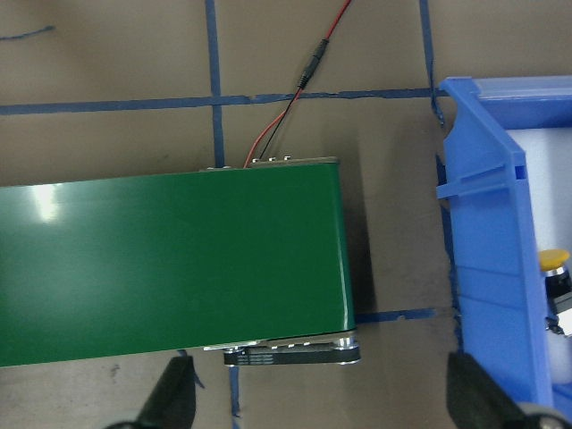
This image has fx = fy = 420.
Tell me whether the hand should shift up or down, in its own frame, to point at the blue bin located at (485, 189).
up
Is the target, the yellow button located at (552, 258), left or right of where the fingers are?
right
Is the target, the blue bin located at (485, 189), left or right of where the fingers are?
right
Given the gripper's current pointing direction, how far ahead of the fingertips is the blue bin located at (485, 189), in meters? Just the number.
0.200
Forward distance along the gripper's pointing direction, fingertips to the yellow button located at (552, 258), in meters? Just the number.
0.236
